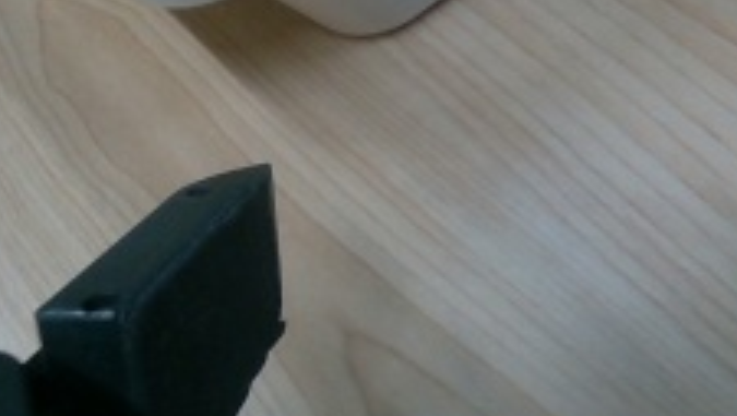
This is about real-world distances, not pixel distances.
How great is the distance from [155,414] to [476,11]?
0.435 feet

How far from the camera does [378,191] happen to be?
15.0cm

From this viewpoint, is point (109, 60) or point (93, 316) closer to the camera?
point (93, 316)

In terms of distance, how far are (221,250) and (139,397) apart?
0.060ft

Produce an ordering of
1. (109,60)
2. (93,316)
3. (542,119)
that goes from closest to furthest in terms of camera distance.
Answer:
(93,316), (542,119), (109,60)

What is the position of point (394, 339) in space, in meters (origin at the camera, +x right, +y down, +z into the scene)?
(0.005, 0.024, 0.132)

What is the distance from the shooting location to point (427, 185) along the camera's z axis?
0.149 metres

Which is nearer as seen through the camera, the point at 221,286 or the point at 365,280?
the point at 221,286

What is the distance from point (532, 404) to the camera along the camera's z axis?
0.122 metres

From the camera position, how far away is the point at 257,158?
15.9 centimetres

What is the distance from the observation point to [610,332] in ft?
0.415

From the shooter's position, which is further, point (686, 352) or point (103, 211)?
point (103, 211)

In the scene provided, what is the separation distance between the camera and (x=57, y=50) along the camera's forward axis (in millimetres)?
185

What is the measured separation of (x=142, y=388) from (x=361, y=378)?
0.217ft

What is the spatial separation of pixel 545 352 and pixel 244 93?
9.1 cm

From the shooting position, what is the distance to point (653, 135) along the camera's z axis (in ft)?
0.482

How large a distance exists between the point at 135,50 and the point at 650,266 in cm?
13.0

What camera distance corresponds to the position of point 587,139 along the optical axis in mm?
149

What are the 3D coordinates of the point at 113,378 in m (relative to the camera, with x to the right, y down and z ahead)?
(-0.022, 0.015, 0.067)

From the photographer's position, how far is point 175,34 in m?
0.183

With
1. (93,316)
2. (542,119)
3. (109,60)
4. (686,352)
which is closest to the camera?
(93,316)

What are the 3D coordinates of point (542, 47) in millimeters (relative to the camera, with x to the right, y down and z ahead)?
(41, -38, 165)
